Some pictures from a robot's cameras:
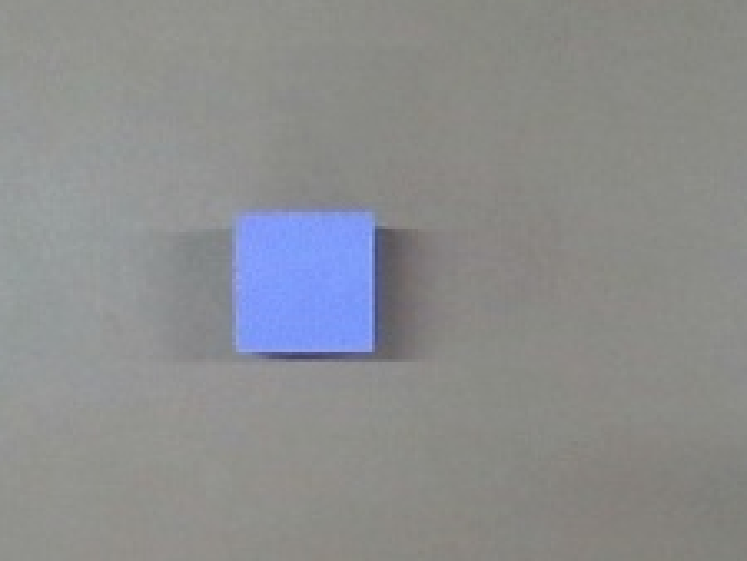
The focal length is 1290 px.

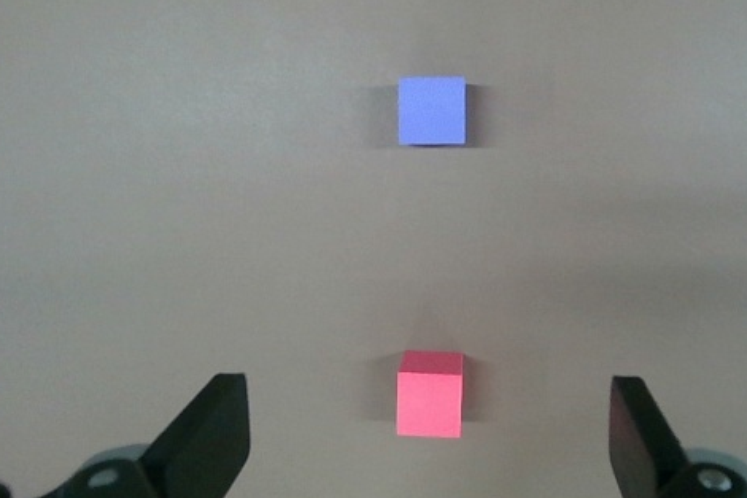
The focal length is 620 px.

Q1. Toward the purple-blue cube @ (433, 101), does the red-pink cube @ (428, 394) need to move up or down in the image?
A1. up

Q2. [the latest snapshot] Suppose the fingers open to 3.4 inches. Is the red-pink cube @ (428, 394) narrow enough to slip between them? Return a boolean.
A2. true

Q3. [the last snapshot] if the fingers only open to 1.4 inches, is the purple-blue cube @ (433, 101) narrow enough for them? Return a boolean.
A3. false

